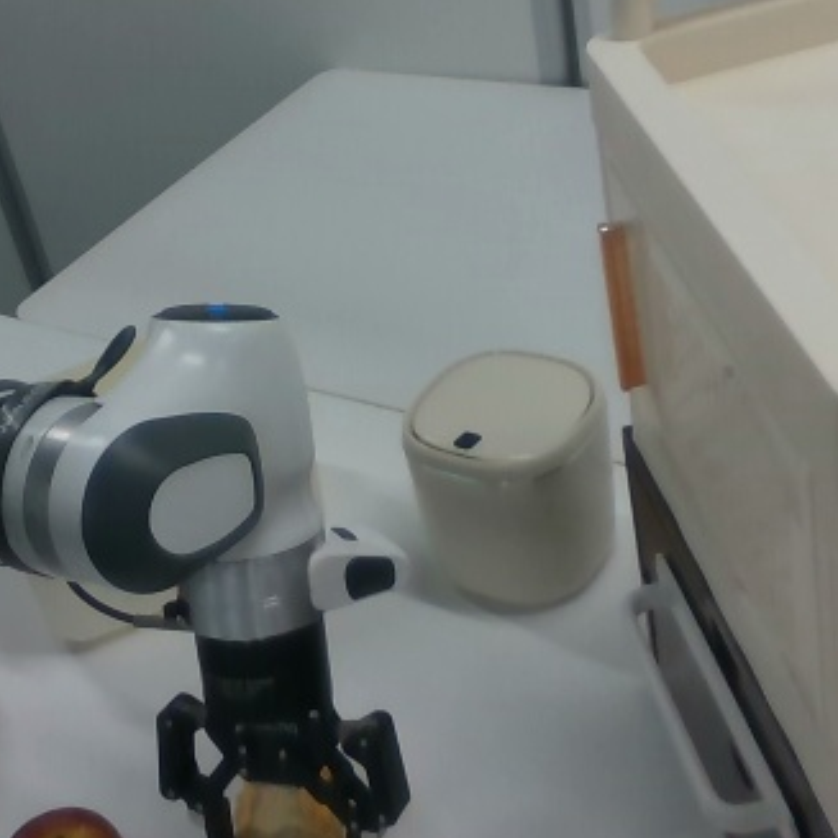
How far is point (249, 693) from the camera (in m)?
0.856
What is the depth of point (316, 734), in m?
0.877
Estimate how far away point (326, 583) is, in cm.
85.2
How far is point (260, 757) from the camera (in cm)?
89.7
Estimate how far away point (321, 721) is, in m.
0.876
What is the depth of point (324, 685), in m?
0.876
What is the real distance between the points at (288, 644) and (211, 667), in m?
0.046
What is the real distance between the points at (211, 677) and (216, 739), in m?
0.059
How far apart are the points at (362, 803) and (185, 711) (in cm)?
11.7
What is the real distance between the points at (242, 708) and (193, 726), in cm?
7.1
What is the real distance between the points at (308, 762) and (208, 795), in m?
0.075
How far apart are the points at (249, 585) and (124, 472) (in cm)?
12.5
